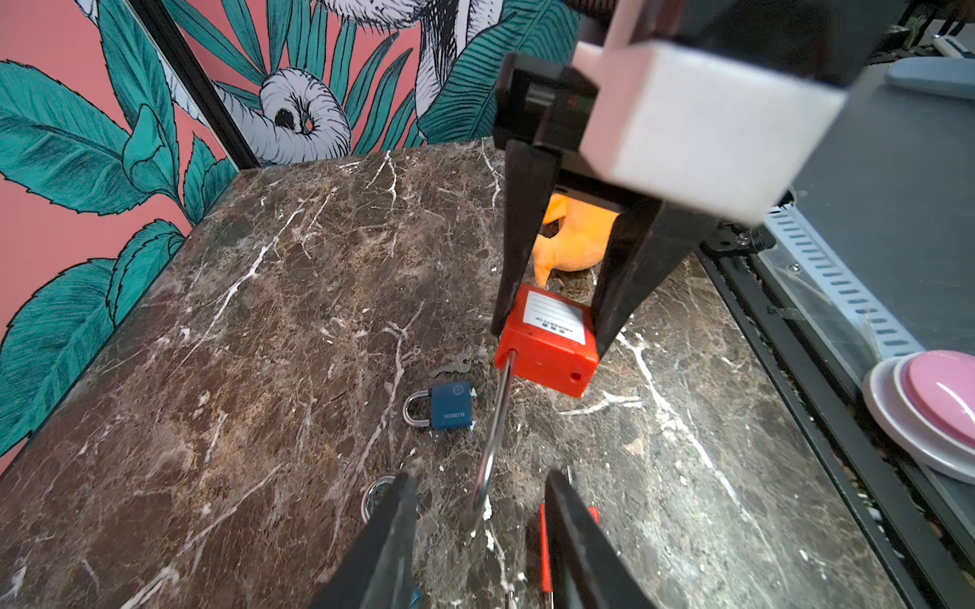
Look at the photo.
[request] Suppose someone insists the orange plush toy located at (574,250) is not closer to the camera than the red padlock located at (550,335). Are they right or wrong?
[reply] right
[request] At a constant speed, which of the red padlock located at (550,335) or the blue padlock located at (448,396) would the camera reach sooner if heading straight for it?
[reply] the red padlock
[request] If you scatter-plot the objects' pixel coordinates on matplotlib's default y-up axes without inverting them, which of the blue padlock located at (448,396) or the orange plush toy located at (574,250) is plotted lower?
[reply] the orange plush toy
